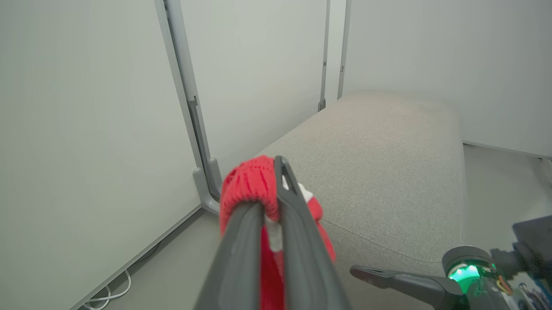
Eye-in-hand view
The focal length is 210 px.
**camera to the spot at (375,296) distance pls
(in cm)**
38.9 centimetres

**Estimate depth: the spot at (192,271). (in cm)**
69.7 centimetres

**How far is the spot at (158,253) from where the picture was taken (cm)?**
75.5 centimetres

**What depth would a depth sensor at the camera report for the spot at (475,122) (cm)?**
114.8 centimetres

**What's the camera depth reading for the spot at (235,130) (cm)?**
93.0 centimetres

